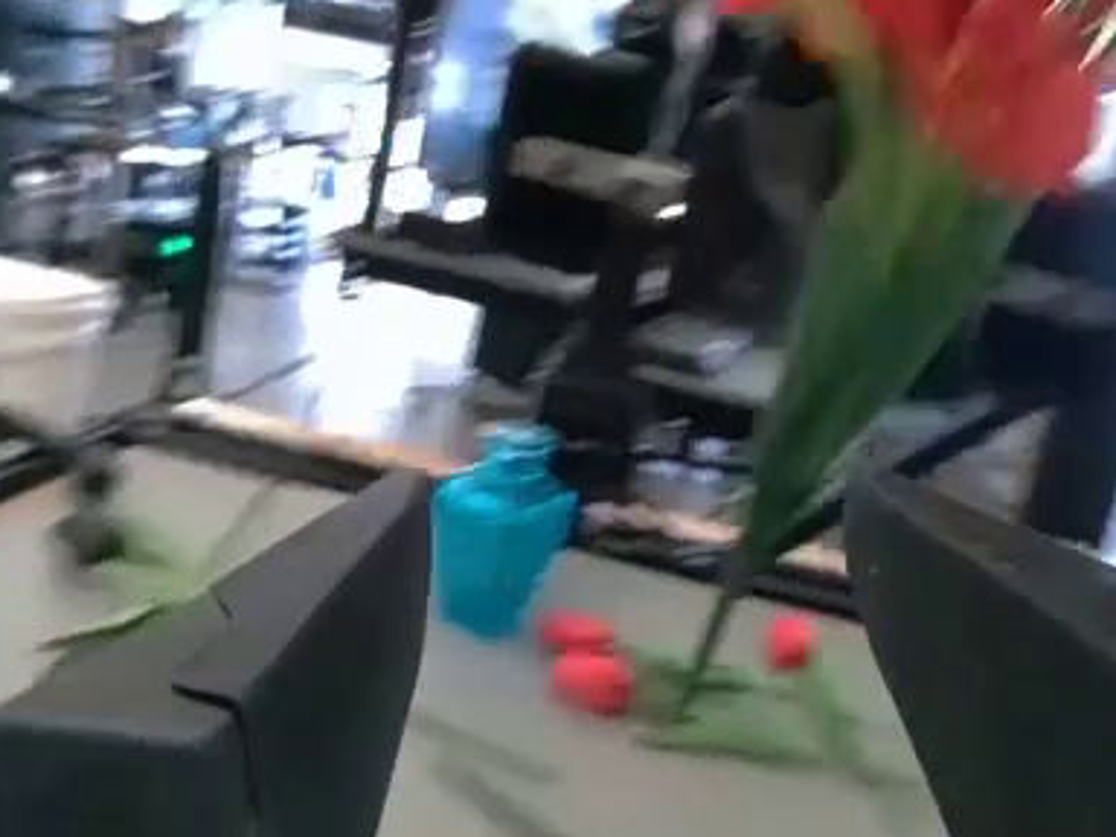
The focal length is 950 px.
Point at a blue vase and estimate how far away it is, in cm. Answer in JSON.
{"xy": [501, 501], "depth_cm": 58.6}
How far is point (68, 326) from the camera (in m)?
2.274
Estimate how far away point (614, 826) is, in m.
0.440
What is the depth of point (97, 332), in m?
2.380
